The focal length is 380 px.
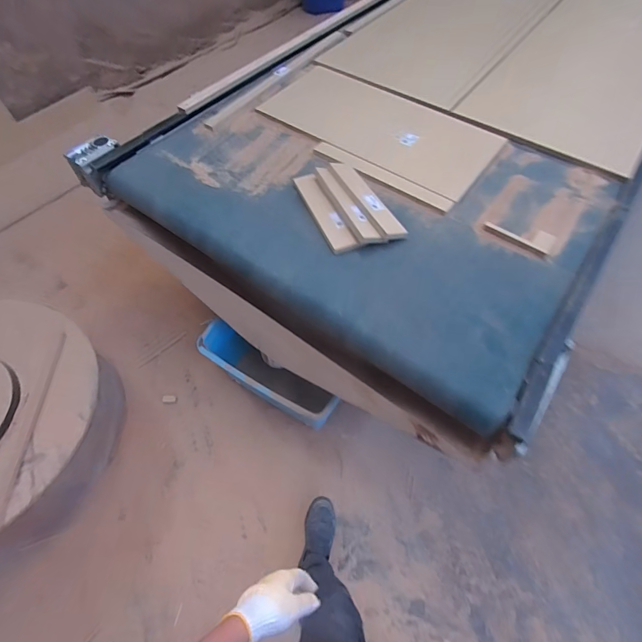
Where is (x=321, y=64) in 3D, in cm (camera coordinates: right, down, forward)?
(0.4, -93.4, 137.5)

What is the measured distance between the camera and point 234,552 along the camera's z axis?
126.3 cm

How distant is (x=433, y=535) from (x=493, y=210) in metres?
1.062

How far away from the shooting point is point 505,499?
4.269 ft

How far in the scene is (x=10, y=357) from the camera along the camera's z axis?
4.014ft

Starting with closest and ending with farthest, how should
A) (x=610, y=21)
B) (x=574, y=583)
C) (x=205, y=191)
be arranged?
(x=205, y=191) < (x=574, y=583) < (x=610, y=21)

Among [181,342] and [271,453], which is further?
[181,342]

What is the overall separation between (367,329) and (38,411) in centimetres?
104.9

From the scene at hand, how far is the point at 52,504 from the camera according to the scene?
1.246 meters

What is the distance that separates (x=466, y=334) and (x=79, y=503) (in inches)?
53.06

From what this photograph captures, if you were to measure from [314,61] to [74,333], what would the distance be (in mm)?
1288

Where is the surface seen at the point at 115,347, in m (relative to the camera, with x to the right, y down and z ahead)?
(-0.886, 0.113, 1.631)

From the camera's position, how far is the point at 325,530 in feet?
3.956

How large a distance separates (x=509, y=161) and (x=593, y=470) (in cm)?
113.2

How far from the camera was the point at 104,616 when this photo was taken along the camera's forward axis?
3.810 ft

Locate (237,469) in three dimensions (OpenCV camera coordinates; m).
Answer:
(-0.308, 0.551, 1.401)

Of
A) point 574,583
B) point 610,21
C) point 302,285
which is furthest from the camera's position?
point 610,21

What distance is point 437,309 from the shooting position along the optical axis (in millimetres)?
891

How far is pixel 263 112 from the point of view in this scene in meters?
1.232

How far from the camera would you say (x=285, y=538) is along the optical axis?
128.6 centimetres

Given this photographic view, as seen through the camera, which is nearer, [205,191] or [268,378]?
[205,191]

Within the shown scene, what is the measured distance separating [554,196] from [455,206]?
27.2 cm

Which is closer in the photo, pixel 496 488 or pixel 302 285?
pixel 302 285
